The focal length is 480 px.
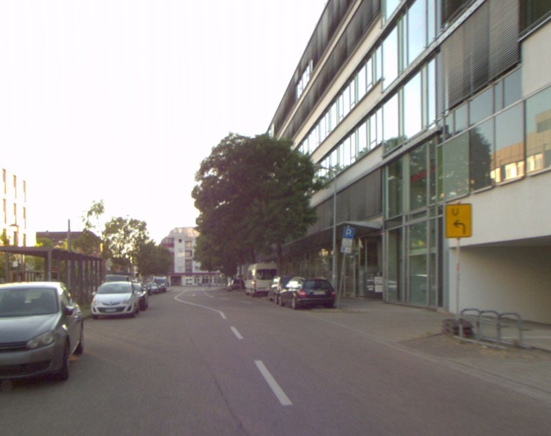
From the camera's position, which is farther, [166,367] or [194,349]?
[194,349]

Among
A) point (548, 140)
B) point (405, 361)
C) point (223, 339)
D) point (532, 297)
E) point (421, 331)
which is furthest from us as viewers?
point (532, 297)

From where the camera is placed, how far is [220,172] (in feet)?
105

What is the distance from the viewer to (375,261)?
32992 millimetres

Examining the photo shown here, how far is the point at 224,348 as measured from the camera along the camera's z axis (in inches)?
408

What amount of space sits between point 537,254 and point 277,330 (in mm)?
11083

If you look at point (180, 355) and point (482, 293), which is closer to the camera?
point (180, 355)

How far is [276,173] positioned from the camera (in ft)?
96.7

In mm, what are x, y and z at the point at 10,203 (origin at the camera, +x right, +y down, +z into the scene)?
(-42793, -2576, 71844)

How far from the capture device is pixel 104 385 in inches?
267

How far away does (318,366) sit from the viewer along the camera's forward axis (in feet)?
27.6

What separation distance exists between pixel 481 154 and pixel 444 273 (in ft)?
14.6

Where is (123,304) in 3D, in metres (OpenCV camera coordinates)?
(-5.96, 3.30, 17.50)

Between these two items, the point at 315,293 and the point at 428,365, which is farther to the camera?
the point at 315,293

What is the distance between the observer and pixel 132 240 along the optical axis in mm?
41537

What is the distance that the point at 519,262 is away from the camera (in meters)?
19.4

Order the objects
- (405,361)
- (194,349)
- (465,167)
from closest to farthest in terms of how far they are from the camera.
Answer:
(405,361), (194,349), (465,167)

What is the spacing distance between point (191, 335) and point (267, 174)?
57.4 ft

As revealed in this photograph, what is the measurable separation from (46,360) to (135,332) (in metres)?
7.86

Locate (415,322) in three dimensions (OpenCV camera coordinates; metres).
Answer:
(4.21, 3.35, 15.78)

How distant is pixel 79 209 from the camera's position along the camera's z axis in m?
29.9

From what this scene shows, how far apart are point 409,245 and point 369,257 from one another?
7.03 meters

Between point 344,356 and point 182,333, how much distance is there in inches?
222
